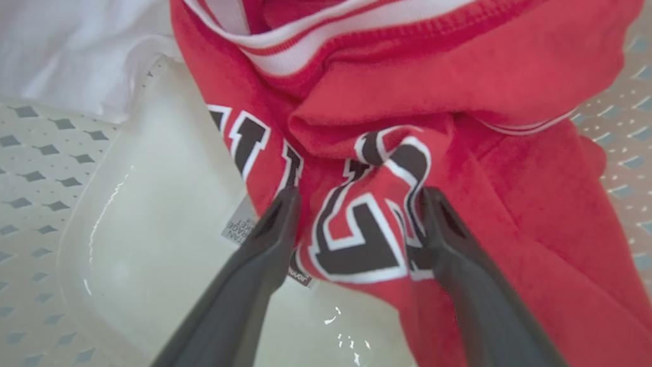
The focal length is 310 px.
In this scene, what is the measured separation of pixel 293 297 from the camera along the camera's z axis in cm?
15.4

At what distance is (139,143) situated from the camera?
0.14m

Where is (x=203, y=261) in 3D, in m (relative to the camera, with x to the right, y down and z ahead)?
(-0.055, 0.035, 0.144)

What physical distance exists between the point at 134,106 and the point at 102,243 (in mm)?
62

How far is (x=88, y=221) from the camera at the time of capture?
0.464 feet

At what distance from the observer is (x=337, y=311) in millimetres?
154

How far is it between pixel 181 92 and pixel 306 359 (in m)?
0.14

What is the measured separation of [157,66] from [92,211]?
71mm

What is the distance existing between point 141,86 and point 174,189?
0.05 m

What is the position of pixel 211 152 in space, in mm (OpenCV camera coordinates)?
(-52, -14, 147)

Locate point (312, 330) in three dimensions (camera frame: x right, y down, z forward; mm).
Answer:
(-6, 73, 154)

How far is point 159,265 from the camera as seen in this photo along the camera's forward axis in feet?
0.47

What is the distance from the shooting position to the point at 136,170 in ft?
0.47

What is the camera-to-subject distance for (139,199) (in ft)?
0.47

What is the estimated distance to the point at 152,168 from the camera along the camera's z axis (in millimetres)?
142

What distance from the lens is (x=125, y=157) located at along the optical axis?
0.14 m

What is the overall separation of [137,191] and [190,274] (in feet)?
0.14
